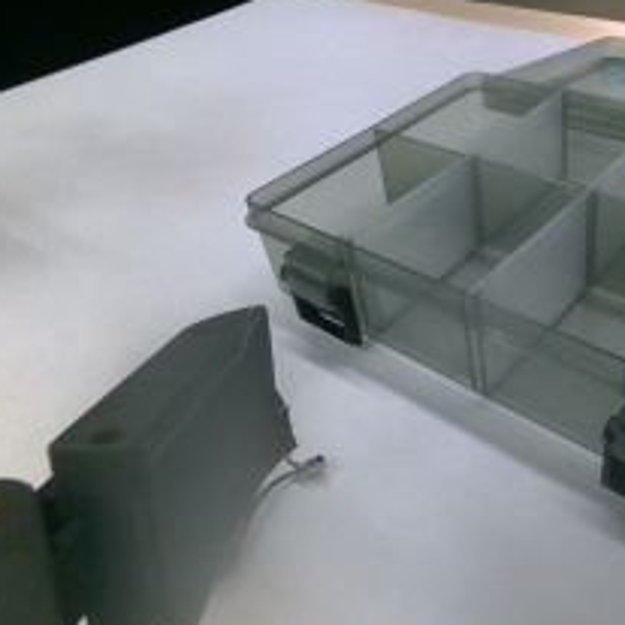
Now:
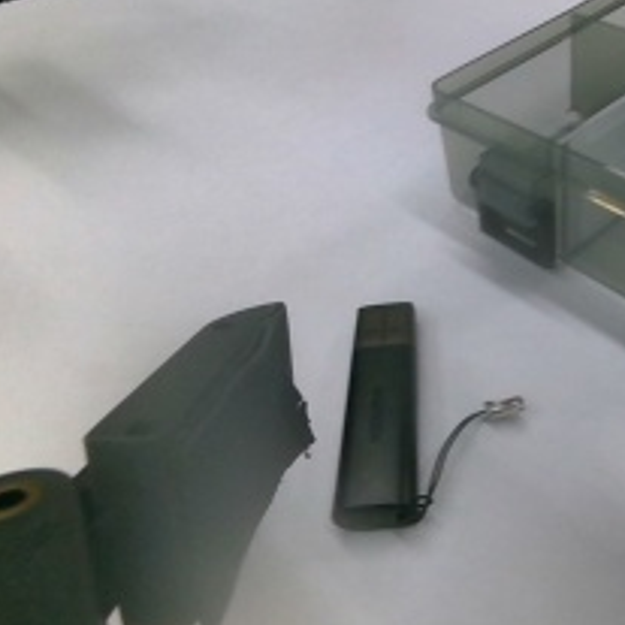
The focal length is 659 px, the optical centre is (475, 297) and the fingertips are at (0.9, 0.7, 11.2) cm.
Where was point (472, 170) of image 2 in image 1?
[281, 267]
